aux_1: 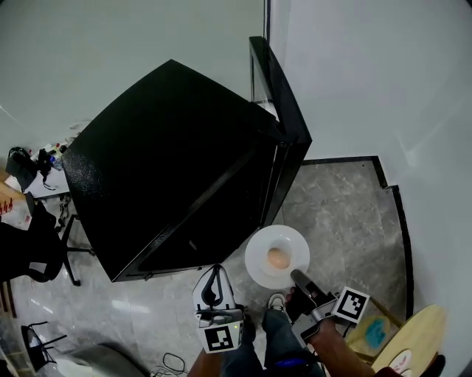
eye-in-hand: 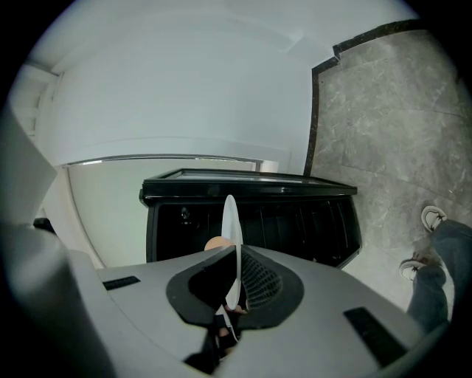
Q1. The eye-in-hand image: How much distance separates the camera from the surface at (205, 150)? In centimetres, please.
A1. 75.6 centimetres from the camera.

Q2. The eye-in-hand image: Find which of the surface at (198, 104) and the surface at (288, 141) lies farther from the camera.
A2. The more distant is the surface at (288, 141).

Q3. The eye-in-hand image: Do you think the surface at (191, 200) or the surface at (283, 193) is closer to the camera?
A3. The surface at (191, 200) is in front.

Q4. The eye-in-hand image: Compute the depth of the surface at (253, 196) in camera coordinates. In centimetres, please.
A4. 36.0 centimetres, roughly.

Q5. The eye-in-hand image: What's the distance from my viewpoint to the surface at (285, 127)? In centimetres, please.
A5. About 80.7 centimetres from the camera.

